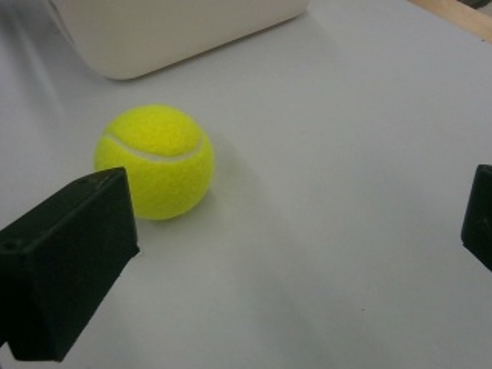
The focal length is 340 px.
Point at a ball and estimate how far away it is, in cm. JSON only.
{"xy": [154, 142], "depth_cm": 17.1}
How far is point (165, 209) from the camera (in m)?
0.184
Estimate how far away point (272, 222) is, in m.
0.216
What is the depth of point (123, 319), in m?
0.178
